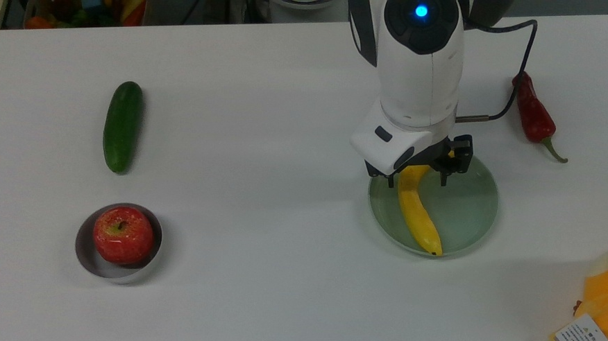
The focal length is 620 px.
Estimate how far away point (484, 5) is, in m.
0.638
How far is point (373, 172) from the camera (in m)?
0.844
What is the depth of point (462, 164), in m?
0.820
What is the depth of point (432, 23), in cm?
56.0
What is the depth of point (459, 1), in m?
0.630
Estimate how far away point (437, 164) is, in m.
0.810
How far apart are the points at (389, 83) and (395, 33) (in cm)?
6.3
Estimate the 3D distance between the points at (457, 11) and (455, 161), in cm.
29.6
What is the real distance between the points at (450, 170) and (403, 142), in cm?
17.7
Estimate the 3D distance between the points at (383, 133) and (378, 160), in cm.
3.1
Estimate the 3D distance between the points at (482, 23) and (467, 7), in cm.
3.6
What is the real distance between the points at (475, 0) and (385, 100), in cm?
13.5
